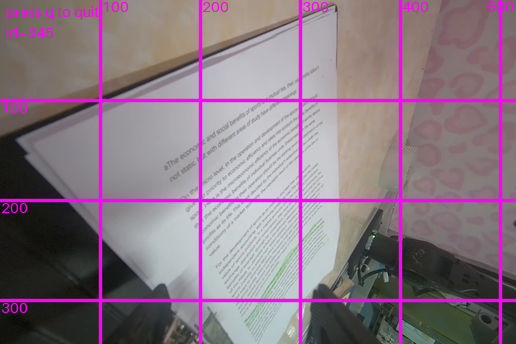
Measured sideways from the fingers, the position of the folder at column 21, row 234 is 74mm to the left.
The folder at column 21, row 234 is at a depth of 69mm.
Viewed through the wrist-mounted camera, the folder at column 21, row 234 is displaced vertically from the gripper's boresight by 41mm up.
